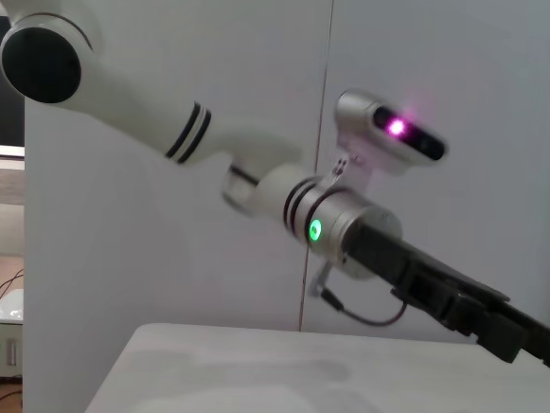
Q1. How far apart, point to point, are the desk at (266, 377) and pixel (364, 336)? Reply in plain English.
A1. A string stretched from the desk at (266, 377) to pixel (364, 336) would measure 0.194 m.

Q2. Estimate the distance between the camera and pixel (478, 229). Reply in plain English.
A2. As far as I can tell, pixel (478, 229) is 0.778 m from the camera.

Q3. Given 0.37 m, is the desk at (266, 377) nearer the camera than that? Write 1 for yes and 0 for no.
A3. 0

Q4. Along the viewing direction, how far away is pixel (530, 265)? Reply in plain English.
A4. As far as I can tell, pixel (530, 265) is 0.789 m from the camera.

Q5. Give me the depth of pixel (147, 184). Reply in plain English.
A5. The camera is separated from pixel (147, 184) by 0.750 m.

